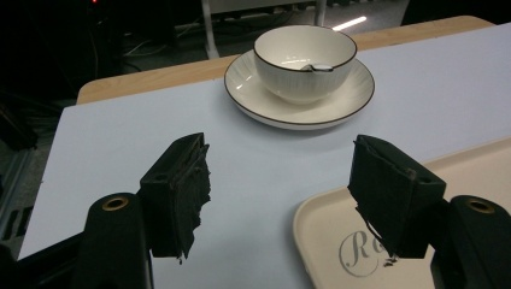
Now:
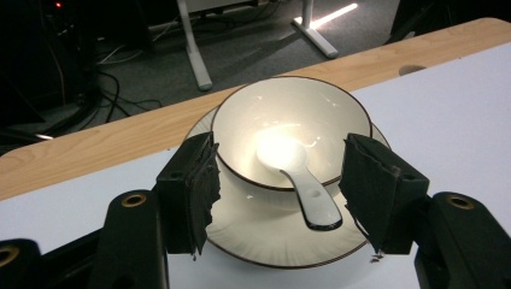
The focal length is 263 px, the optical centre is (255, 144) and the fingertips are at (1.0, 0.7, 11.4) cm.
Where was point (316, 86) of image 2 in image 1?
[324, 32]
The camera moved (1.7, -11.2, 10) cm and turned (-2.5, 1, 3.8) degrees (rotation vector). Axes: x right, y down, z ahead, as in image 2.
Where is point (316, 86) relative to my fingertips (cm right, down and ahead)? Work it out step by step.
In image 1: (324, 32)
Lens distortion: small
Without the rotation = (324, 32) rotated by (2.5, -1, -3.8) degrees = (312, 14)
Parallax in y = 14 - 86 = -72 px
Pixels from centre = 14 - 144 = -130 px
Depth = (focal length · move down - pixels from centre · move ahead) / parallax = (263 · (-11.2) - (-130) · 10) / (-72) = (-2945.6 - (-1300)) / (-72) = -1645.6 / (-72) = 22.9 cm
Right of the camera = (x - centre x) · depth / focal length = (316 - 255) · 22.9 / 263 = 5.3 cm
Down from the camera = (y - centre y) · depth / focal length = (86 - 144) · 22.9 / 263 = -5.1 cm
From the fingertips = (right, down, depth) - fingertips = (5.3, -5.1, 22.9) - (1.0, 0.7, 11.4) = (4.3, -5.8, 11.5) cm
Is that point where the fingertips would close? no
